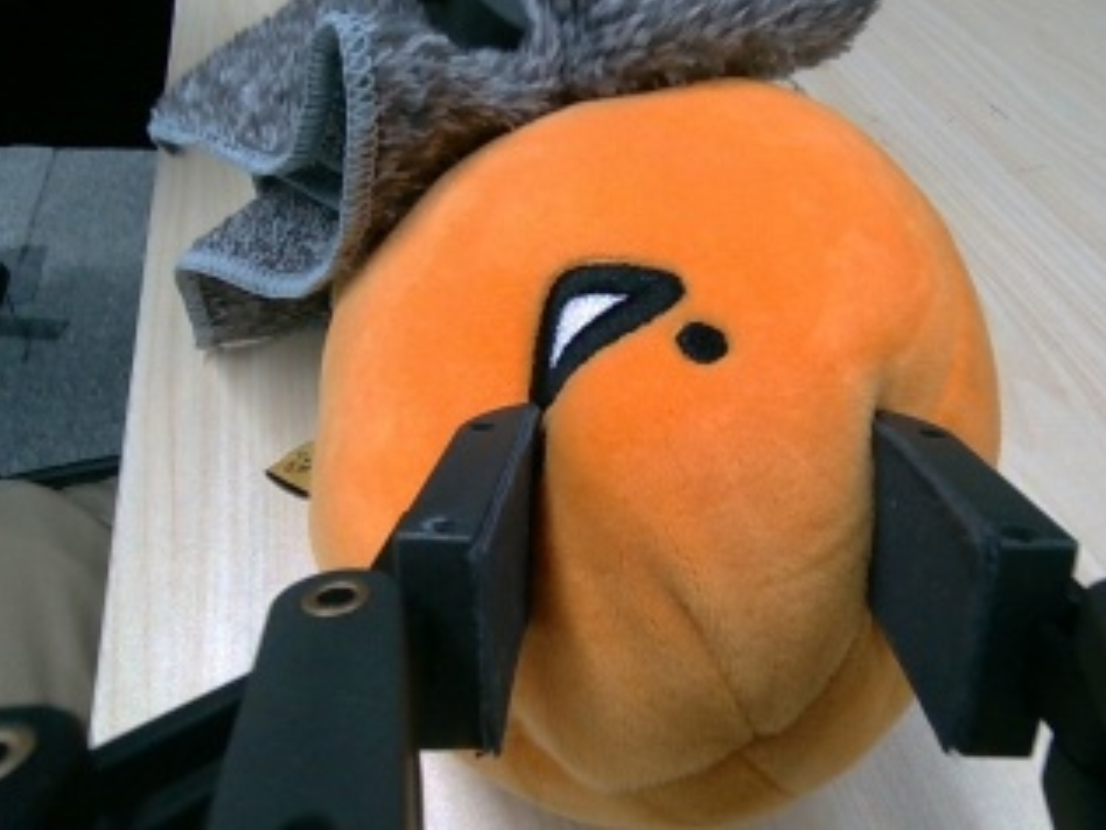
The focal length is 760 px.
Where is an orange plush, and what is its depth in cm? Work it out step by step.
Pixel: (670, 271)
Opposite edges: (460, 169), (888, 723)
Size in the image = sqrt((888 - 460)^2 + (723 - 169)^2) = 700 px
Actual size: about 10.6 cm
Distance from the camera = focal length * actual size / size in the image = 760 * 10.6 / 700 = 11.5 cm
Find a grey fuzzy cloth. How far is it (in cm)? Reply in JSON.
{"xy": [341, 103], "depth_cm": 13.9}
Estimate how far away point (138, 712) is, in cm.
15.6
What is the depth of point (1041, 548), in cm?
6.8
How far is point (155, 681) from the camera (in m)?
0.161
